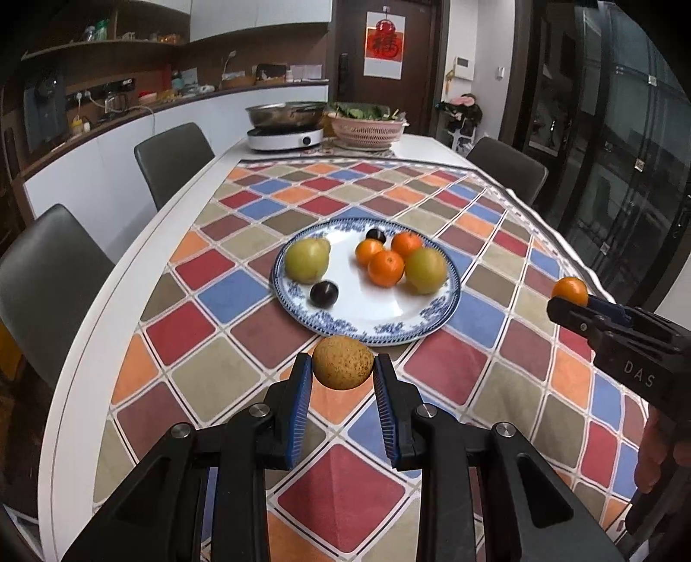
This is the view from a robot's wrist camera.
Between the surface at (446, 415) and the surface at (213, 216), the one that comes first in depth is the surface at (446, 415).
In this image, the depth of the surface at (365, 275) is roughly 31 centimeters.
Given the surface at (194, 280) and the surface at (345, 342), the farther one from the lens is the surface at (194, 280).
